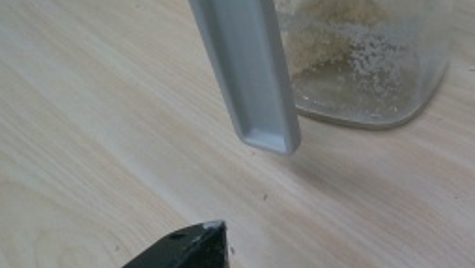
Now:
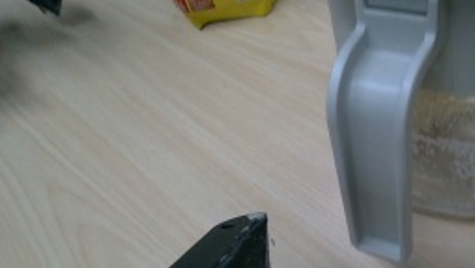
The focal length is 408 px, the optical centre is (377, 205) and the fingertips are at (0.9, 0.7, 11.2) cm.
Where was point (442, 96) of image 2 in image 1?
out of view
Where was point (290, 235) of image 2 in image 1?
[189, 146]
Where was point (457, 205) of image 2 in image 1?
[362, 111]
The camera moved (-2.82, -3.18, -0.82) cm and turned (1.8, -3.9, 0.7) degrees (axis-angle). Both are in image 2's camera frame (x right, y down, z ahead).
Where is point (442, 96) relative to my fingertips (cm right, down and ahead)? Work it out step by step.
Match in image 1: out of view, so can't triangulate
Depth by eye ~ 12.8 cm
Right of the camera = (x - centre x) * depth / focal length = (442 - 377) * 12.8 / 408 = 2.0 cm
Down from the camera = (y - centre y) * depth / focal length = (96 - 205) * 12.8 / 408 = -3.4 cm
From the fingertips = (right, down, depth) - fingertips = (2.0, -3.4, 12.8) - (0.9, 0.7, 11.2) = (1.1, -4.1, 1.6) cm
Between the fingers? no
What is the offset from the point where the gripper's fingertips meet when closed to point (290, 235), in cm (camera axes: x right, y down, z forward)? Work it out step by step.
Match in image 1: (189, 146)
Lens distortion: small
Corrected for the turn = (189, 146) rotated by (-1.8, 3.9, -0.7) degrees = (222, 163)
Disparity in y = 163 - 235 = -72 px
Pixels from centre = 163 - 205 = -42 px
Depth = (focal length * move down - pixels from centre * move ahead) / disparity = (408 * (-3.18) - (-42) * (-0.82)) / (-72) = (-1297.44 - 34.44) / (-72) = -1331.88 / (-72) = 18.5 cm
Right of the camera = (x - centre x) * depth / focal length = (290 - 377) * 18.5 / 408 = -3.9 cm
Down from the camera = (y - centre y) * depth / focal length = (235 - 205) * 18.5 / 408 = 1.4 cm
From the fingertips = (right, down, depth) - fingertips = (-3.9, 1.4, 18.5) - (0.9, 0.7, 11.2) = (-4.8, 0.7, 7.3) cm
Between the fingers? no
